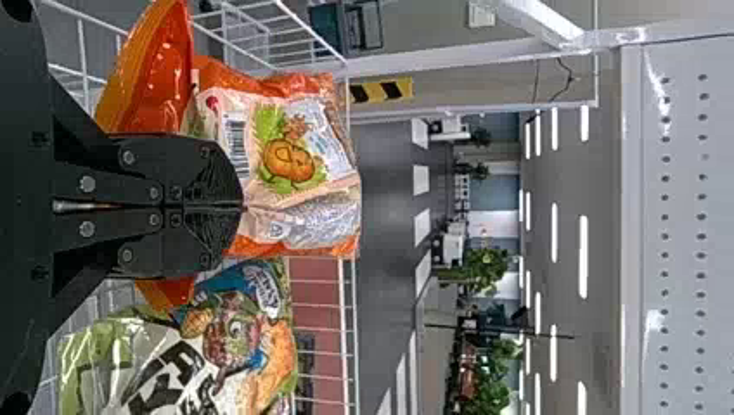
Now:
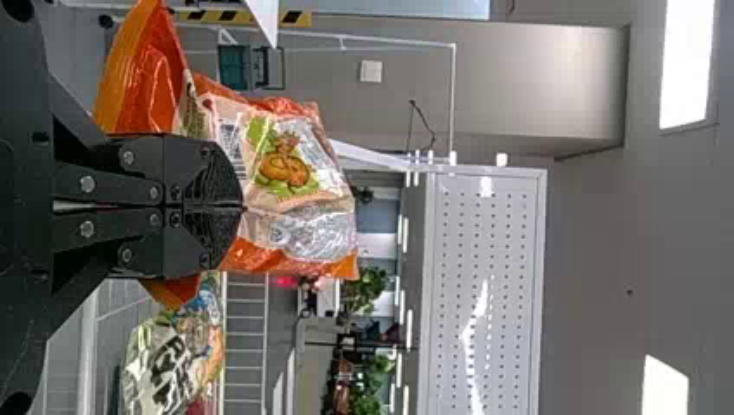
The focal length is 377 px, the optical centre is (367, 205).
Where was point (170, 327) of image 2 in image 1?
[169, 328]
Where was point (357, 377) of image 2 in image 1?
[481, 361]
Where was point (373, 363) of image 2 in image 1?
[498, 348]
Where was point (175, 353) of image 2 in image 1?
[179, 373]
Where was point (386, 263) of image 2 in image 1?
[508, 243]
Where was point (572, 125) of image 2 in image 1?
out of view
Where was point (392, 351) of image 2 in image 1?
[518, 336]
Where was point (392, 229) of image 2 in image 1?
[512, 205]
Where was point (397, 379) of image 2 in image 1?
[526, 366]
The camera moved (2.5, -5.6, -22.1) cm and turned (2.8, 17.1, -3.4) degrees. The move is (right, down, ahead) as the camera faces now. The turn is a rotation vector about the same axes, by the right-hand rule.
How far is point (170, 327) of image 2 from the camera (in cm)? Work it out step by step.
Same point in image 1: (169, 328)
Lens distortion: small
Corrected for the turn = (169, 328) rotated by (-2.8, -17.1, 3.4) degrees = (-25, 364)
Parallax in x = -25 - 170 = -195 px
Pixels from centre = -25 - 367 = -392 px
Depth = (focal length * move right - pixels from centre * move ahead) / parallax = (377 * 2.5 - (-392) * (-22.1)) / (-195) = (942.5 - 8663.2) / (-195) = -7720.7 / (-195) = 39.6 cm
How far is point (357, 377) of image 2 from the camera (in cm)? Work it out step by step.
Same point in image 1: (481, 361)
Lens distortion: small
Corrected for the turn = (481, 361) rotated by (-2.8, -17.1, 3.4) degrees = (357, 379)
Parallax in y = 379 - 377 = 2 px, too small to triangulate
Depth ~ 681.3 cm
